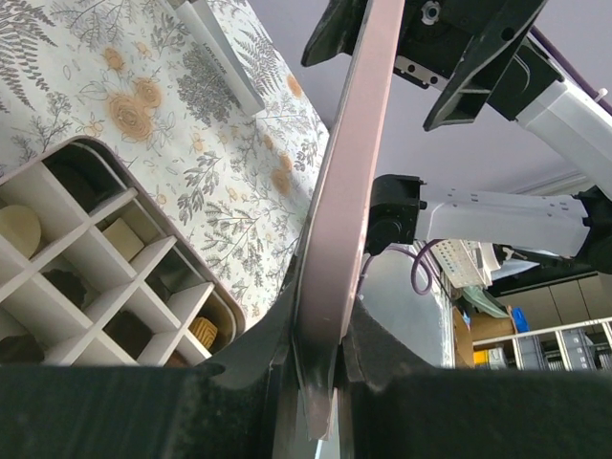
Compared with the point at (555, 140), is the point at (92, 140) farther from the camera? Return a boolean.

False

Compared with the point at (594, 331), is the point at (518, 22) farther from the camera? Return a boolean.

False

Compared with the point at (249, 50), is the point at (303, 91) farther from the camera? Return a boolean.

True

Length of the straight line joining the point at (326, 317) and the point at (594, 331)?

474.0 centimeters or so.

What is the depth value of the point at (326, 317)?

Somewhere near 9.9 centimeters.

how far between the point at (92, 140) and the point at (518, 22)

Around 27.9 centimeters.

